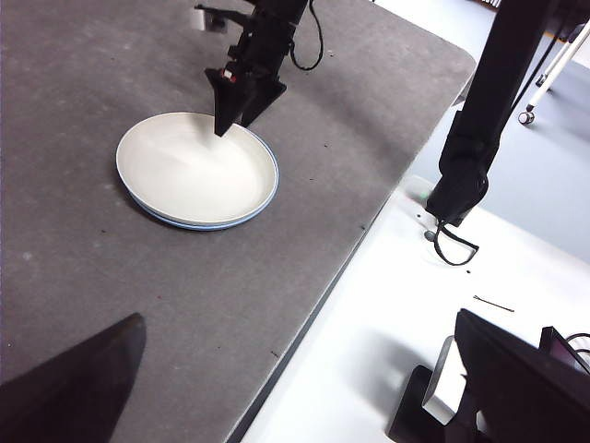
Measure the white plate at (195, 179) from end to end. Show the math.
Real span ≈ 20.3 cm
Endpoints: (118, 171), (277, 171)
Span in the image = 277 - 118 = 159 px
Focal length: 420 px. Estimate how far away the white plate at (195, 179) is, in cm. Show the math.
Distance from the camera = focal length × real span / span in the image = 420 × 20.3 / 159 = 53.6 cm
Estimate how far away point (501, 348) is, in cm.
9.5
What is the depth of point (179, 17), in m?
0.799
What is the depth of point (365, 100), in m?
0.768
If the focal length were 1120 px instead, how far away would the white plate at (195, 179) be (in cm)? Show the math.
Distance from the camera = focal length × real span / span in the image = 1120 × 20.3 / 159 = 143.0 cm
